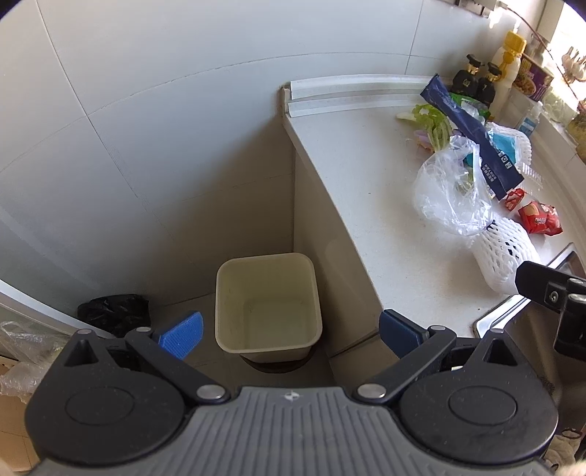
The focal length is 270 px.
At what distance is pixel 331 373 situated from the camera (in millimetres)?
854

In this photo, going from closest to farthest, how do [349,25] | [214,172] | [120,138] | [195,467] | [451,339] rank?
[195,467], [451,339], [349,25], [120,138], [214,172]

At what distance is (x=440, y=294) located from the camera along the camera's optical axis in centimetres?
29.4

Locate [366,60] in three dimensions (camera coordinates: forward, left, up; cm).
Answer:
(39.4, -13.6, 34.0)

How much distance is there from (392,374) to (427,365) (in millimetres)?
13

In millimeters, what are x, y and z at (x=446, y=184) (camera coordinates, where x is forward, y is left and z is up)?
(309, -203, 84)

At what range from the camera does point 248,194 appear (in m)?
0.629

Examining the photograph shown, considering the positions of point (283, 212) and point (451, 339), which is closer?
point (451, 339)

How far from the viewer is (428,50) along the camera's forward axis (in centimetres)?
38.3

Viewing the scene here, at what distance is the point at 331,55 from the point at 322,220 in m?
0.306

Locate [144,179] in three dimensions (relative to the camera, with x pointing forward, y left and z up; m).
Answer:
(0.477, 0.294, 0.139)

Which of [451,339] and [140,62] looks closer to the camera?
[451,339]

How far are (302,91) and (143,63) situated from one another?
26.9 cm

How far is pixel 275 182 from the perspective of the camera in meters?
0.625

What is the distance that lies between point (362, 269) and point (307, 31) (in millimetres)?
366

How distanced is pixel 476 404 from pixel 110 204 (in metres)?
0.638

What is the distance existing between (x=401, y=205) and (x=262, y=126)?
290 millimetres

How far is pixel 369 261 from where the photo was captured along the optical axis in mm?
314

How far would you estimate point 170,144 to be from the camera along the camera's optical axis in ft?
1.422

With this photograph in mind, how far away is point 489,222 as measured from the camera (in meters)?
0.285

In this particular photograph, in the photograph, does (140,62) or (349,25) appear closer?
(140,62)

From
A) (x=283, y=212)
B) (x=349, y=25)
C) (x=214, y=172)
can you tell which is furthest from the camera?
(x=283, y=212)

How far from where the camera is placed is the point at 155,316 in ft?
3.277
